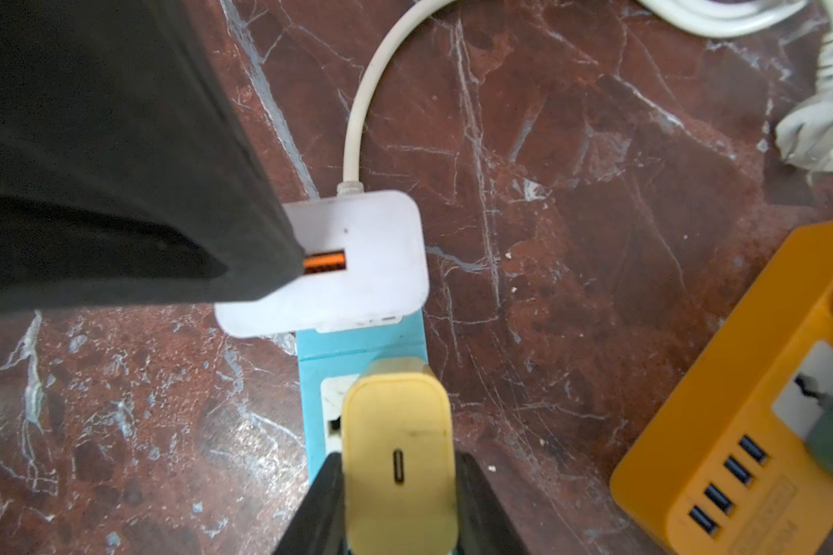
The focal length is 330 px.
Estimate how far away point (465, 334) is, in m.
0.16
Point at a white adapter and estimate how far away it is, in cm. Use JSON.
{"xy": [363, 284], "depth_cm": 7.7}
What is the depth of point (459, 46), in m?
0.17
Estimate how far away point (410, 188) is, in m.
0.16
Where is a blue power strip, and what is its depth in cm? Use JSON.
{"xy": [333, 354], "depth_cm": 12.2}
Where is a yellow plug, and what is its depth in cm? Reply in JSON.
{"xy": [396, 410], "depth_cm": 8.4}
